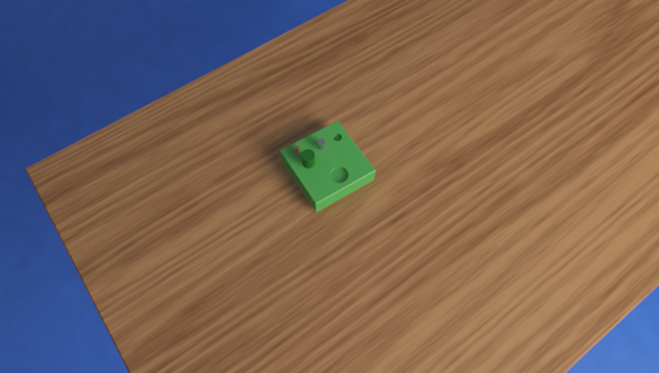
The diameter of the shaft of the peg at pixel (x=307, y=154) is 0.6 inches.
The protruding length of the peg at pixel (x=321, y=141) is 0.4 inches.
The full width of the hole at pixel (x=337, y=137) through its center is 0.4 inches.
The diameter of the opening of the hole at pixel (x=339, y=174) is 0.8 inches.
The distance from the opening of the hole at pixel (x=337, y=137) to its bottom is 0.2 inches.
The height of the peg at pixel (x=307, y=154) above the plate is 0.6 inches.
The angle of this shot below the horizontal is 63 deg.
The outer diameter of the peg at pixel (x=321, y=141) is 0.3 inches.
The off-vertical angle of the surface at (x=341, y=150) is 90 deg.
